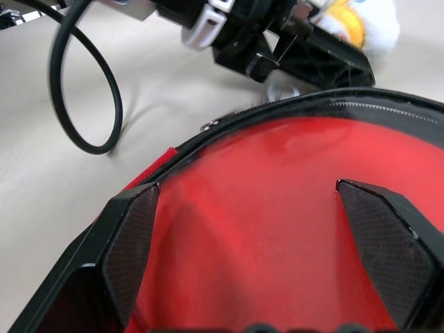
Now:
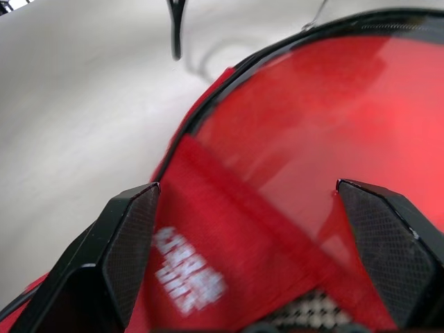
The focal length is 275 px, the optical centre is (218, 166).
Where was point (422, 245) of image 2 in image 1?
on the gripper
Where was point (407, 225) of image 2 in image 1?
on the gripper
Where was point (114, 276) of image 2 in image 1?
on the gripper
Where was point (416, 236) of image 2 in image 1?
on the gripper
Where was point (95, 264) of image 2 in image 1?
on the gripper
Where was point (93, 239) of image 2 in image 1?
on the gripper
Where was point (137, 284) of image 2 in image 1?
on the gripper
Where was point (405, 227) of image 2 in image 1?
on the gripper
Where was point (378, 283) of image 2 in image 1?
on the gripper
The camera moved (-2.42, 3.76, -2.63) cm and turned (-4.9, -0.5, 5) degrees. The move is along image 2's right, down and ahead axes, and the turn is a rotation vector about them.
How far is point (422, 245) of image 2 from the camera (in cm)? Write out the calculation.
Same point in image 1: it moves with the camera, so can't triangulate
Depth ≈ 6.1 cm
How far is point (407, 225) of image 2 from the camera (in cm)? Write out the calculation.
Same point in image 1: it moves with the camera, so can't triangulate
Depth ≈ 6.6 cm
